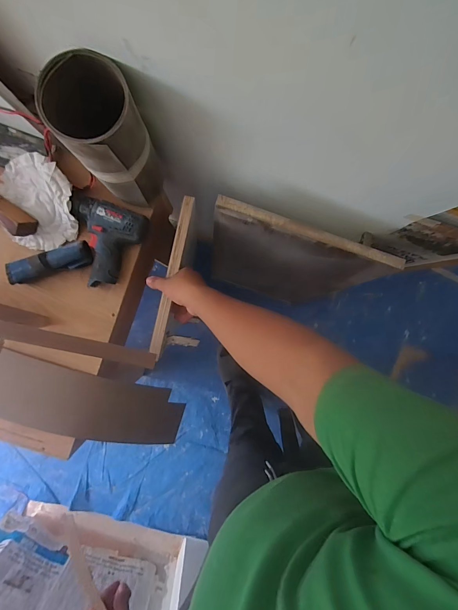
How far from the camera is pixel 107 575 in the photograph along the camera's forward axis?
111.0 cm

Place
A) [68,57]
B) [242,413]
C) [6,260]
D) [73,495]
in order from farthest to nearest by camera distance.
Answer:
[73,495]
[242,413]
[6,260]
[68,57]

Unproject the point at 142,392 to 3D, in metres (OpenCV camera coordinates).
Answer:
(-0.198, 0.202, 0.712)

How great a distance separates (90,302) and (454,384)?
1489 millimetres

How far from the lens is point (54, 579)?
1044mm

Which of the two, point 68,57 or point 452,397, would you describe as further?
point 452,397

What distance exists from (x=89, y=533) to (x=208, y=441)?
1.956 feet

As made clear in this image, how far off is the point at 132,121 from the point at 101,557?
147.1 cm

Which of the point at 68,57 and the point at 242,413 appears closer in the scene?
the point at 68,57

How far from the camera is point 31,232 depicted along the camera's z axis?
2.008ft

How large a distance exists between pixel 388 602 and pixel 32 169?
0.758 m

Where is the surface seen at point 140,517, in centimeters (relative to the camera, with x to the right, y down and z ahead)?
(-36.4, 87.1, 127.4)

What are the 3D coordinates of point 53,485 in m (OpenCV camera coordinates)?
(-0.714, 0.735, 1.263)

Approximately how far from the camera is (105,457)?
1.272 meters

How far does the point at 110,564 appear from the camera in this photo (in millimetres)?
1162

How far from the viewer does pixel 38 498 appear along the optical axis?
4.098ft

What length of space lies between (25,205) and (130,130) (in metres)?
0.355

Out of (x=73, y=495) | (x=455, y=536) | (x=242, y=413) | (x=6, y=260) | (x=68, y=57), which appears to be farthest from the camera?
(x=73, y=495)

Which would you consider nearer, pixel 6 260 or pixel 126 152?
pixel 126 152

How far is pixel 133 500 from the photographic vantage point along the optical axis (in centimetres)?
127.5

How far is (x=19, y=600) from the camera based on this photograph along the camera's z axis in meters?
0.956

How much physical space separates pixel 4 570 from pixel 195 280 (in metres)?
1.239

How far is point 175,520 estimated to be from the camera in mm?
1292
